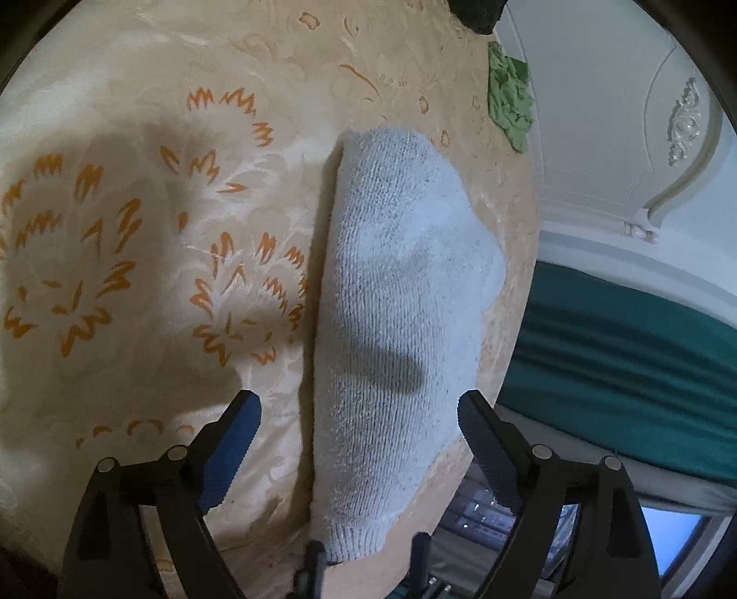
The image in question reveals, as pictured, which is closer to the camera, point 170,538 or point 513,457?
point 170,538

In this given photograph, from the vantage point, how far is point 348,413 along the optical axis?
18.6 cm

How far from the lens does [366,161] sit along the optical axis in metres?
0.167

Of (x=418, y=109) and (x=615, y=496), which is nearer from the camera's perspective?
(x=615, y=496)

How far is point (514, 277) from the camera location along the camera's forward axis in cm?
51.2

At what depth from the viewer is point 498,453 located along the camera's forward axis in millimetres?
76

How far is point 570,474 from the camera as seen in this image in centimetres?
6.1

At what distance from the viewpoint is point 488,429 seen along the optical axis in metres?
0.084

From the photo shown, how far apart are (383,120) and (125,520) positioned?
242mm

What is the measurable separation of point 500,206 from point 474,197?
88mm

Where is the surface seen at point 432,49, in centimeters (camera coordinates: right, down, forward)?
(5.7, -22.9, 22.5)

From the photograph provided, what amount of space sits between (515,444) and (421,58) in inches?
11.00

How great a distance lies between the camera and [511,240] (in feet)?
1.530

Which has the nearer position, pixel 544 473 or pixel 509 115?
pixel 544 473

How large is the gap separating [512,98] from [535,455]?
1.564ft

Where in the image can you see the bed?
[138, 231]

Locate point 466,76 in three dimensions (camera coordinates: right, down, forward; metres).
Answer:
(0.101, -0.242, 0.275)

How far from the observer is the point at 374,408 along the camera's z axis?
18.5cm
